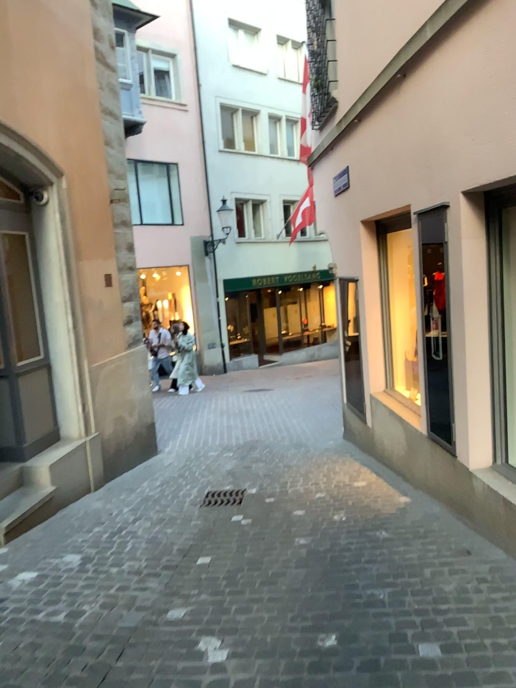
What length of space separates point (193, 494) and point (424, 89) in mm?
3617

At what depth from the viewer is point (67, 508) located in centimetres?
471

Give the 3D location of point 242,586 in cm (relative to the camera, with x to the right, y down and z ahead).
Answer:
(-8, 134, 310)

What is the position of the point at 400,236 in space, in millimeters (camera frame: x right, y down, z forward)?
(1187, -826, 4758)

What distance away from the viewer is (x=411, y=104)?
162 inches

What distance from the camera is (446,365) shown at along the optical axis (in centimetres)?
420

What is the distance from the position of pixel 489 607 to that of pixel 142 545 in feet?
7.17

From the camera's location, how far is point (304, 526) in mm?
3949

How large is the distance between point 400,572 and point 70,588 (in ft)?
5.93

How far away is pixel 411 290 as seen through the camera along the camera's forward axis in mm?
4383

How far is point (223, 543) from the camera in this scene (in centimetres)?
381

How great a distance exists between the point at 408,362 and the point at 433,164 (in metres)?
1.58

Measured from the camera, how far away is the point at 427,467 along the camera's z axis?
4488mm

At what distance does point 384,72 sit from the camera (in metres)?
4.43

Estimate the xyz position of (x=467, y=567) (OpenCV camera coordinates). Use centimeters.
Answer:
(112, 123, 307)

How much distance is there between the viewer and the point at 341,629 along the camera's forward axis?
2541 mm

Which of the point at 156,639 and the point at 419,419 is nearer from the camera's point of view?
the point at 156,639

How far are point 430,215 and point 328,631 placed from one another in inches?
113

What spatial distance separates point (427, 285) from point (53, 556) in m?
3.16
